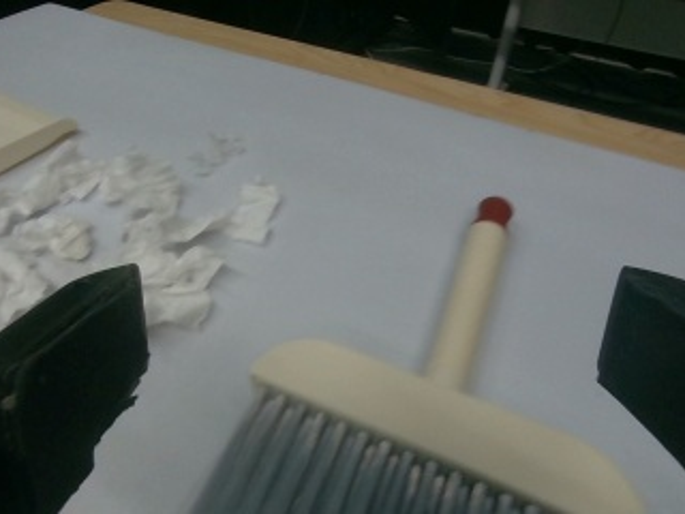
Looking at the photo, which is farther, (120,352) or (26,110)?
(26,110)

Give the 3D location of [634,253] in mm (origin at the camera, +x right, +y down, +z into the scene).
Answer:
(180, -2, 293)

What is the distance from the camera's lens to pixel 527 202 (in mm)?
325

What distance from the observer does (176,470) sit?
19.3cm

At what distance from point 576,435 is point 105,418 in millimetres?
206

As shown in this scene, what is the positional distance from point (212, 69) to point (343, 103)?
14.3 cm

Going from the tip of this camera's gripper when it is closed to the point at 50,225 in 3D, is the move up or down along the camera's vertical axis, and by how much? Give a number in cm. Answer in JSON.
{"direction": "up", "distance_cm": 2.6}

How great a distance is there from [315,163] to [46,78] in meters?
0.29

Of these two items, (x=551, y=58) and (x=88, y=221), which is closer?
(x=88, y=221)

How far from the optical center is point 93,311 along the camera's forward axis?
6.9 centimetres

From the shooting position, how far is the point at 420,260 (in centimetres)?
28.2

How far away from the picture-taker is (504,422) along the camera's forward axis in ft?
0.63

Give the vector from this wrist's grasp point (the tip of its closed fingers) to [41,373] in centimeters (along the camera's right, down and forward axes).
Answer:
(-4.3, 0.9, -5.4)

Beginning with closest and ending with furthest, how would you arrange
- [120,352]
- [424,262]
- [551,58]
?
1. [120,352]
2. [424,262]
3. [551,58]

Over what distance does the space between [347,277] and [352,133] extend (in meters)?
0.15

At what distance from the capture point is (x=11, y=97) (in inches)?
15.93

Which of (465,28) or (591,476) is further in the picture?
(465,28)

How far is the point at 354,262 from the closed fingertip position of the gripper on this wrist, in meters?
0.17

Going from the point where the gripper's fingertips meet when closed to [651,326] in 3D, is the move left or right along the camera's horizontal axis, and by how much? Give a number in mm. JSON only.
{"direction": "right", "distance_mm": 46}

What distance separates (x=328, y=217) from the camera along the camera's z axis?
0.31 metres

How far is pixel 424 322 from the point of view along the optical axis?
25.1 centimetres

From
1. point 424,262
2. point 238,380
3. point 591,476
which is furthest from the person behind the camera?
point 424,262

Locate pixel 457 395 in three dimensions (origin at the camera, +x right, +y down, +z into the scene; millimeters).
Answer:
(48, 58, 198)

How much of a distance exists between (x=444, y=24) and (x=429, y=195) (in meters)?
1.70

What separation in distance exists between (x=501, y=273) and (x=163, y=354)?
0.19m

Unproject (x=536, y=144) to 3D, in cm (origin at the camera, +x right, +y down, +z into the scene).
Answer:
(15.5, -9.0, 37.7)

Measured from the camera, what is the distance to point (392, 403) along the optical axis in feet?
0.64
